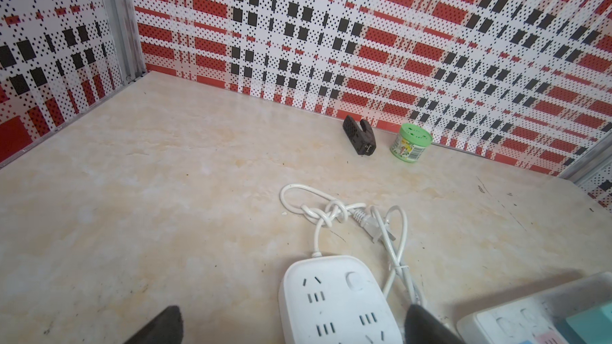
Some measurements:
Which direction, left or right, in the camera's frame, would you tell someone to slide the gripper so it sits level with the black clip side to side? right
If the robot collected items in top-down order as shown in the photo, which of the black clip or the white socket block at (339, 326) would be collected earlier? the black clip
If the black clip gets picked up only if it is not closer to the camera than the white socket block at (339, 326), does the black clip get picked up? yes
